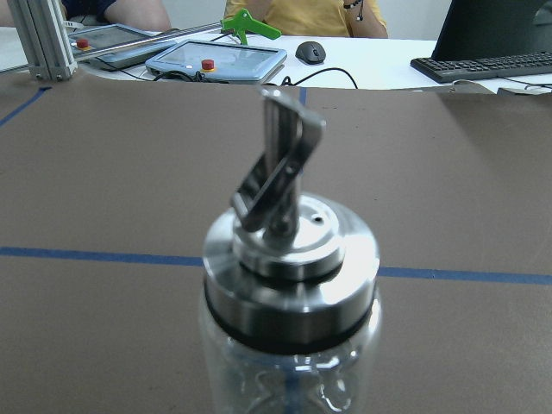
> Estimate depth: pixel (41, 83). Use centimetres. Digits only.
63.6
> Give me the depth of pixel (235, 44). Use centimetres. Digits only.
105.0
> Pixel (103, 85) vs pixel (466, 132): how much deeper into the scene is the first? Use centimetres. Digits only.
10.5
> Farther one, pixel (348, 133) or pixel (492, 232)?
pixel (348, 133)
